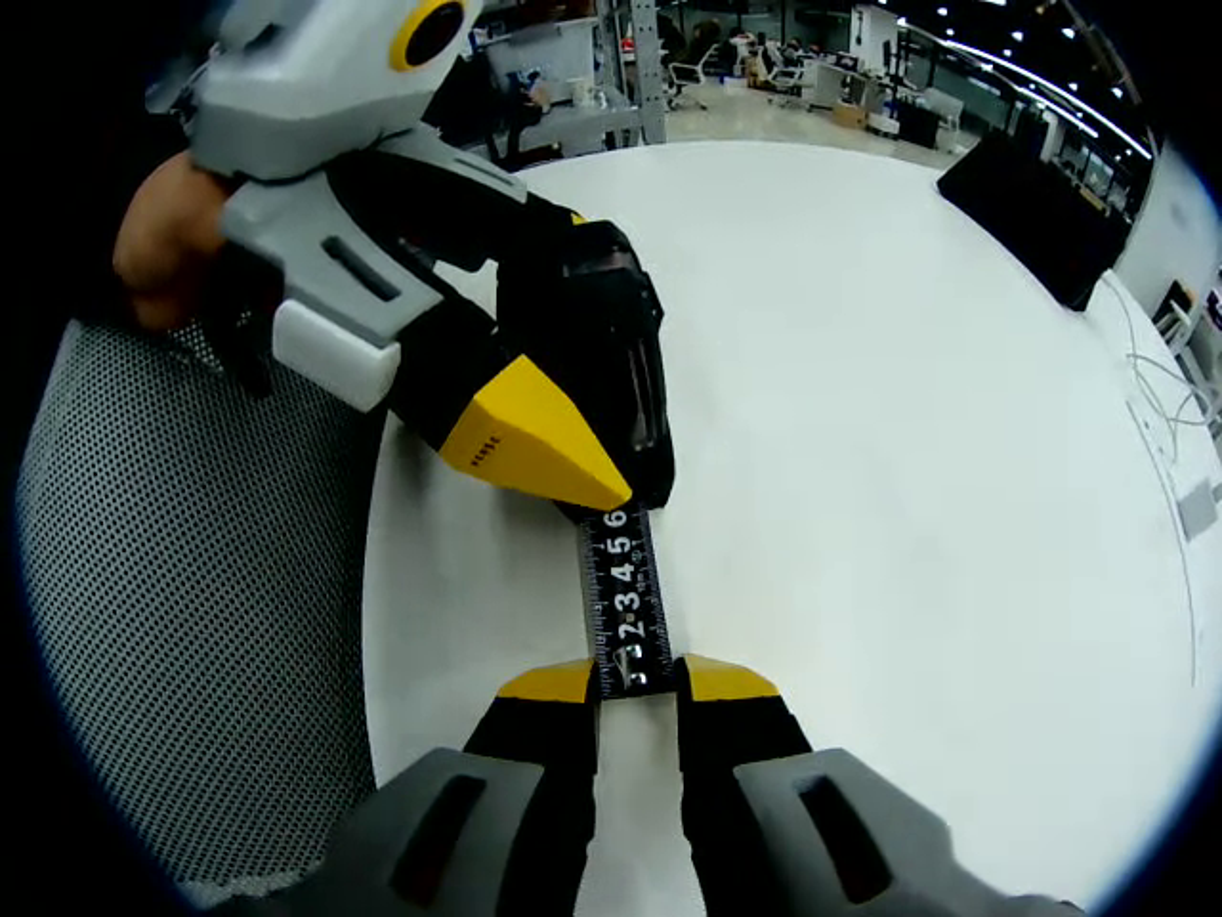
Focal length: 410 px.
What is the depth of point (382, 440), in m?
0.18
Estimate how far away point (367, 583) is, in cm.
14.8
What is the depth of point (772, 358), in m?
0.18
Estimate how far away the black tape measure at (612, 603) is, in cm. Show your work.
Actual size ≈ 2.3 cm
Opposite edges: (586, 608), (660, 596)
Apparent size = sqrt((660 - 586)^2 + (608 - 596)^2) = 75 px
Distance = focal length * actual size / apparent size = 410 * 2.3 / 75 = 12.6 cm
